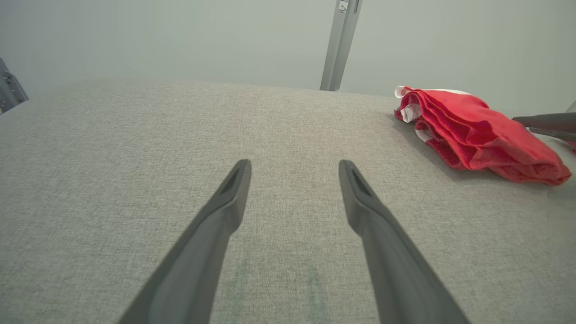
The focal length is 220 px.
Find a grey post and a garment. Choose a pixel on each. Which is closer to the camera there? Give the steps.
Grey post: at (339, 45), depth ≈ 62.3 cm
Garment: at (480, 135), depth ≈ 20.9 cm
Compare the depths: 20.9 < 62.3
Answer: garment
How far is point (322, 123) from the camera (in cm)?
28.9
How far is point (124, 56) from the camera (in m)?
0.572
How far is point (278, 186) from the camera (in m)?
0.197
